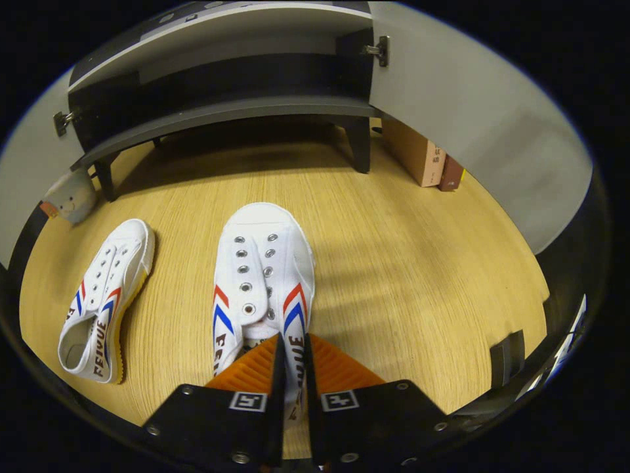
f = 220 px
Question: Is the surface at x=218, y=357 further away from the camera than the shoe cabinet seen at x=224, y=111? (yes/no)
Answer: no

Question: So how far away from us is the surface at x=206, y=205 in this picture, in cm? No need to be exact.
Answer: It's roughly 26 centimetres from the lens.

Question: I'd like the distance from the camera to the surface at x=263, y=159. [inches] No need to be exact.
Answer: About 14 inches.

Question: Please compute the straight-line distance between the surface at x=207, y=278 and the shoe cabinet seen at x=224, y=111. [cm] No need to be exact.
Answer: About 23 centimetres.

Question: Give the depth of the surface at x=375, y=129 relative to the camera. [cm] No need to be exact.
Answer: 49 centimetres or so.

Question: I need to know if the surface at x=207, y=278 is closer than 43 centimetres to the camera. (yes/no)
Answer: yes

